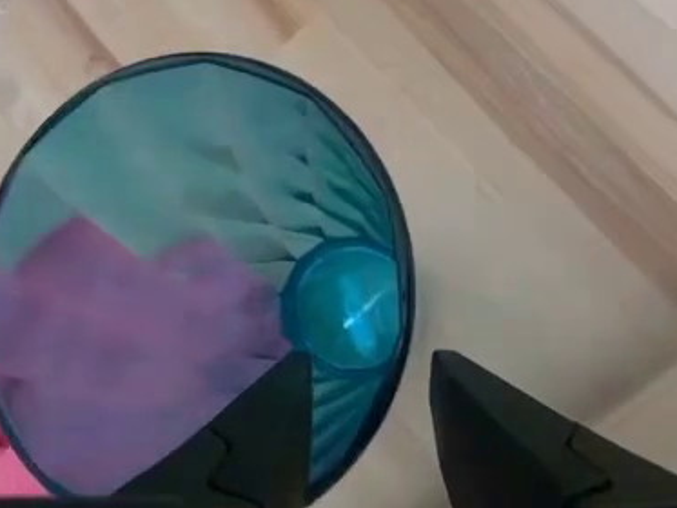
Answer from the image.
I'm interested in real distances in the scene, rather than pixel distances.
Straight-line distance, the spot at pixel (358, 478) to the spot at pixel (667, 278): 147 mm.
In this image, the depth of the spot at pixel (667, 278) is roughly 229 mm.
Going straight from the spot at pixel (561, 69) to the spot at pixel (251, 483) covers 238 mm.
Along the camera's viewing axis, the spot at pixel (561, 69) is 251 mm out.
In this photo, of the spot at pixel (251, 483) and the spot at pixel (358, 478), the one closer to the camera is the spot at pixel (251, 483).
